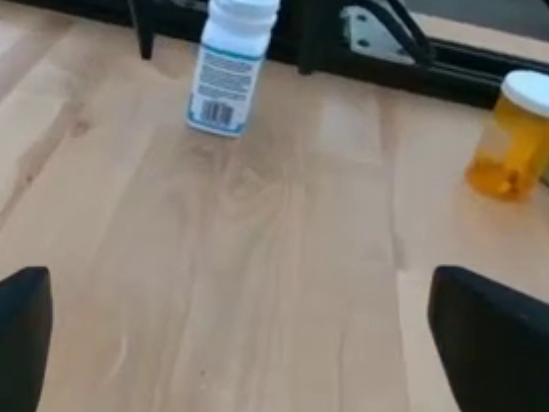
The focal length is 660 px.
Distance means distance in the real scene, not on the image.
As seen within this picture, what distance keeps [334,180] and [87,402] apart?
0.668 feet

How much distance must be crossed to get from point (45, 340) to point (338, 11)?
24.1 cm

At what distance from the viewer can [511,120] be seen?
1.274 ft

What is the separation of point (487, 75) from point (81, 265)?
35.1 centimetres

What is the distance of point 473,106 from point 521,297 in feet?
1.436

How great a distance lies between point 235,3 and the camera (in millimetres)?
351

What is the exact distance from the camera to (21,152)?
33.6cm

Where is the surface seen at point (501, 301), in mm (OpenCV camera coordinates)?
(30, 13, 95)

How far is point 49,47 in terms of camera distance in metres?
0.438

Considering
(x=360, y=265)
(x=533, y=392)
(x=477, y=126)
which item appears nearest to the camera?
(x=533, y=392)

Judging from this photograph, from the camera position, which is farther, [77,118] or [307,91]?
[307,91]

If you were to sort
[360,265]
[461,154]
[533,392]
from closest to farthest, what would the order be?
1. [533,392]
2. [360,265]
3. [461,154]

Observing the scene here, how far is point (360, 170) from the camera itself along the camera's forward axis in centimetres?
40.4

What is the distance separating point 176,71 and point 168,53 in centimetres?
2.9

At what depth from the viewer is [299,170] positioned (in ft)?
1.274

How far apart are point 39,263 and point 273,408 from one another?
117 millimetres

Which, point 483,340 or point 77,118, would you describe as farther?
point 77,118

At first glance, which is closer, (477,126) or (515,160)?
(515,160)

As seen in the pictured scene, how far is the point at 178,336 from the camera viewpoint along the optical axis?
0.268m

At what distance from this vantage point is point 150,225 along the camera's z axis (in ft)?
1.038

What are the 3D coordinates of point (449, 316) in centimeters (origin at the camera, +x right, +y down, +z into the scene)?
(2.6, 1.7, 10.6)

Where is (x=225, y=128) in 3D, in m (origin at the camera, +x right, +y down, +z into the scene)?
(-0.031, -0.047, 0.391)

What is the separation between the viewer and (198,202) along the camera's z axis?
13.41 inches
